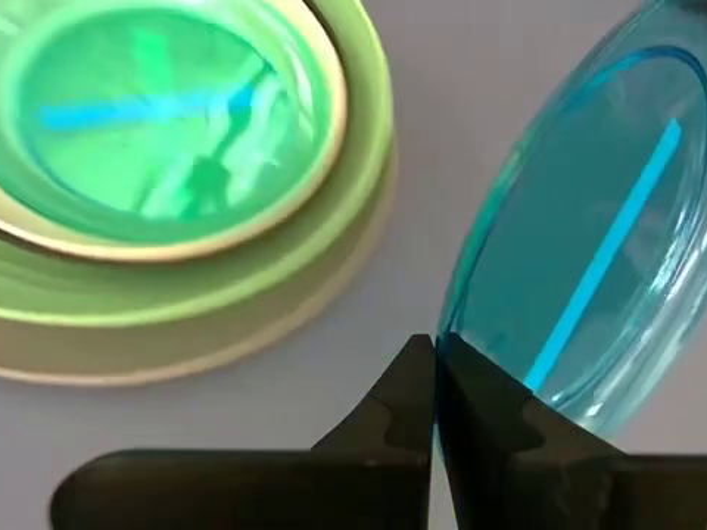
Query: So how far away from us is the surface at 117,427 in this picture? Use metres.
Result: about 0.204 m
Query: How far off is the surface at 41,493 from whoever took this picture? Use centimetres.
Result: about 19.1 cm
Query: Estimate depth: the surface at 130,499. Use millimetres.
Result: about 37 mm
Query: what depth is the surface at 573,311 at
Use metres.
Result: about 0.108 m
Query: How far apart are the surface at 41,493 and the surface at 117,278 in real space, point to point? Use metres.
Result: about 0.088 m
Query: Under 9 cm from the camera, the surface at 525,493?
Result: yes
